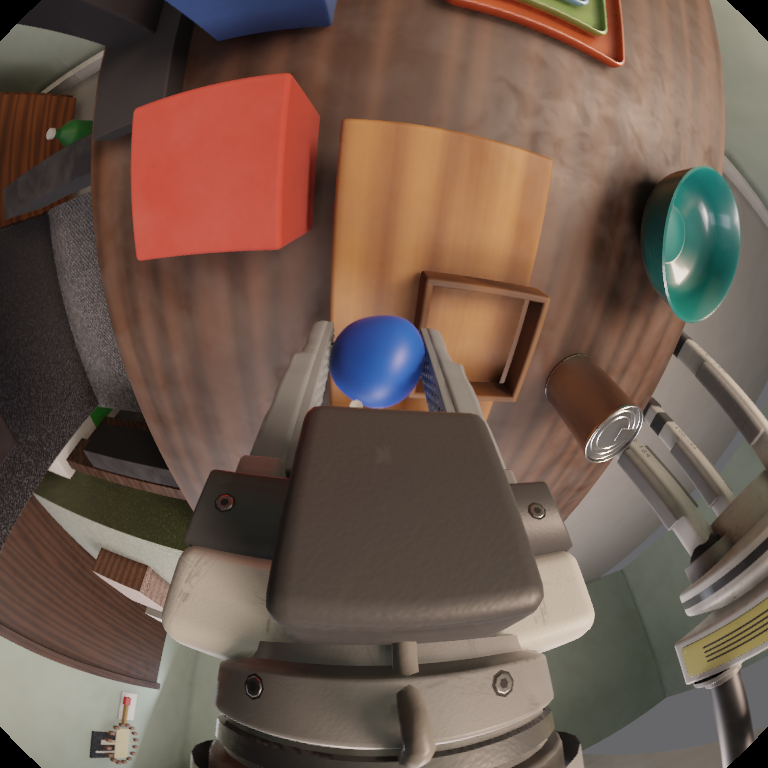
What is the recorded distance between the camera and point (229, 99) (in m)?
0.09

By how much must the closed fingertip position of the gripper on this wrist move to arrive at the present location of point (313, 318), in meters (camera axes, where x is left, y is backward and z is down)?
(0.053, -0.079, -0.029)

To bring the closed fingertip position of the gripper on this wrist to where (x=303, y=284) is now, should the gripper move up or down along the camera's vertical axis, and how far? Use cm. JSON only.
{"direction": "up", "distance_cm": 5.3}

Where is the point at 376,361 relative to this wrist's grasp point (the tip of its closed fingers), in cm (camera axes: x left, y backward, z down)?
(-0.1, 3.9, 1.6)

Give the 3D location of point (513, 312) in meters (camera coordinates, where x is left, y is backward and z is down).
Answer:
(-0.089, -0.196, -0.049)

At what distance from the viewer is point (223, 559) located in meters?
0.04

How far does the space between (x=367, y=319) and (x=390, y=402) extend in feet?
0.13

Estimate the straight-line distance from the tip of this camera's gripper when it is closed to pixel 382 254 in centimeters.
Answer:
5.2

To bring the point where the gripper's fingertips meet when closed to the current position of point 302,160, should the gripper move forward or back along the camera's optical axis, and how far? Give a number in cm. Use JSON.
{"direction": "back", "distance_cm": 2.8}

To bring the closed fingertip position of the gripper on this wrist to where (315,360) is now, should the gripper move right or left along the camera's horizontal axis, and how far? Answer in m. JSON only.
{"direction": "left", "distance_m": 0.024}

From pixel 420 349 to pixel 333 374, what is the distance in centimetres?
4.2

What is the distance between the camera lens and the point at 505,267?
0.18 m

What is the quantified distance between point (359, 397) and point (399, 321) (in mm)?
38

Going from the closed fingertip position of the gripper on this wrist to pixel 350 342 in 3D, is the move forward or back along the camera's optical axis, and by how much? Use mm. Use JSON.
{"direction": "back", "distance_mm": 32}

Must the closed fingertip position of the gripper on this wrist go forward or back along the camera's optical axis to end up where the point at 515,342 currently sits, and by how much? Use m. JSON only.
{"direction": "forward", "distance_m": 0.098}

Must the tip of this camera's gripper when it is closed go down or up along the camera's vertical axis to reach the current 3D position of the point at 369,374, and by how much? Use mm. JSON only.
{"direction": "down", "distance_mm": 21}

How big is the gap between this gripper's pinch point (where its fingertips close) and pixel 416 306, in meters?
0.04

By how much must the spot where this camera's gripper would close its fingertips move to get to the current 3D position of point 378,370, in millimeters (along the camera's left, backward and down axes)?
(-2, 39, 19)

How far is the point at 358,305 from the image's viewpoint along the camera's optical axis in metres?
0.19

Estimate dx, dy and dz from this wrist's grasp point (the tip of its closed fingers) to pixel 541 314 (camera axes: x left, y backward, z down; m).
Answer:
(-0.103, -0.008, -0.019)
